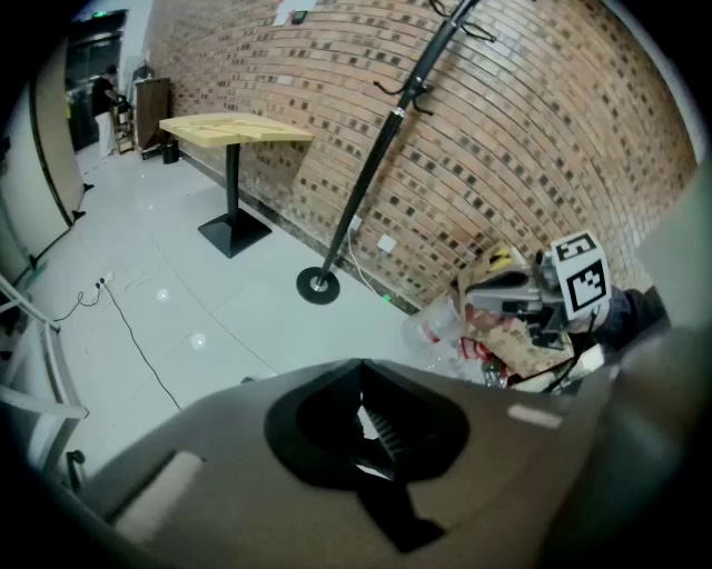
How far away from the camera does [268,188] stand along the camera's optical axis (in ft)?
3.295

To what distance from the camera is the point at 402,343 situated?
3.376ft

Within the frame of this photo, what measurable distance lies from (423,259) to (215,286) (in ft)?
3.746

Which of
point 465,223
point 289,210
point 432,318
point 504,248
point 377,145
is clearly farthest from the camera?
point 289,210

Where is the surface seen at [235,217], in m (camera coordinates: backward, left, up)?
(-0.902, 0.781, 0.421)

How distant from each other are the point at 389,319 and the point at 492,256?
2.332 feet

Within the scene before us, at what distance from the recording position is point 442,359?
1016 mm

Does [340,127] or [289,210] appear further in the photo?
[289,210]

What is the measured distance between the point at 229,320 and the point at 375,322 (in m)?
0.822

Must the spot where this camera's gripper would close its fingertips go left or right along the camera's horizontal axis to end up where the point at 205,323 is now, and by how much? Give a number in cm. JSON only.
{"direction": "left", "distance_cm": 74.6}

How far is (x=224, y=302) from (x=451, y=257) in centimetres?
119.4

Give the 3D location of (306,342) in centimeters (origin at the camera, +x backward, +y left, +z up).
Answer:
(-81.5, 25.8, -31.0)

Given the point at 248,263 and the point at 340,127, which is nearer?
the point at 340,127

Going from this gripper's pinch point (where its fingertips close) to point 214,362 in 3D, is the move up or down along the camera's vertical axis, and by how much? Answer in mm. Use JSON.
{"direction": "down", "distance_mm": 308}

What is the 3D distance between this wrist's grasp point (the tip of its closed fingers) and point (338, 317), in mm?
878

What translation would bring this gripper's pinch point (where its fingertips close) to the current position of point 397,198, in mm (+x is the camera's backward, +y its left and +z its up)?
(-626, -185, 454)

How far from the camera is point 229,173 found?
670 millimetres

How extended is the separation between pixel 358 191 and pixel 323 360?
0.784 metres

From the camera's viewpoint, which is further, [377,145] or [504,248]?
[504,248]

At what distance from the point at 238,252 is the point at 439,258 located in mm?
1175

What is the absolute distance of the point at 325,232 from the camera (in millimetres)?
1042

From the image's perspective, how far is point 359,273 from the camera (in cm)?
111.8

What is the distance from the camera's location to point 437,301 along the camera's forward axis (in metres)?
0.837

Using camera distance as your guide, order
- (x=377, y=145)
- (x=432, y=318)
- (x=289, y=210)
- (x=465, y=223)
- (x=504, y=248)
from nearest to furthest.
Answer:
1. (x=377, y=145)
2. (x=504, y=248)
3. (x=465, y=223)
4. (x=432, y=318)
5. (x=289, y=210)

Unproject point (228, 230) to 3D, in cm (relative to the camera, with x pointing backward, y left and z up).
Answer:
(-93.4, 85.4, 34.8)

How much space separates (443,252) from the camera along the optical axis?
79.3 centimetres

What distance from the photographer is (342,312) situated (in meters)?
0.992
